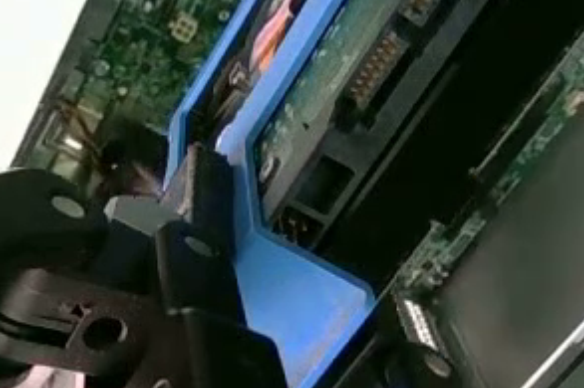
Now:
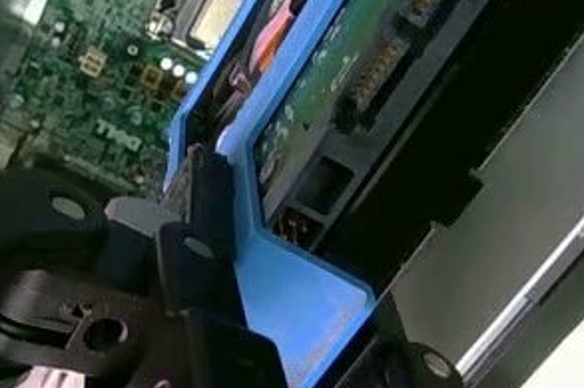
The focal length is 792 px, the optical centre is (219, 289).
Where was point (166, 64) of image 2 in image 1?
hidden
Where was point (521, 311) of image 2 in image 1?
out of view
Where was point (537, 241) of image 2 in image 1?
out of view
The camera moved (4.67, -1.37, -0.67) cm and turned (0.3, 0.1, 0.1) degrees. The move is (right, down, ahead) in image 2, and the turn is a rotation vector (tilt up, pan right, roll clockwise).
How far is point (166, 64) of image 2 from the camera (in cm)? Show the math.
Match in image 1: hidden, so can't triangulate
Estimated depth ≈ 41.1 cm
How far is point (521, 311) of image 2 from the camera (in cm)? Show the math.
Match in image 1: out of view, so can't triangulate
Estimated depth ≈ 31.6 cm
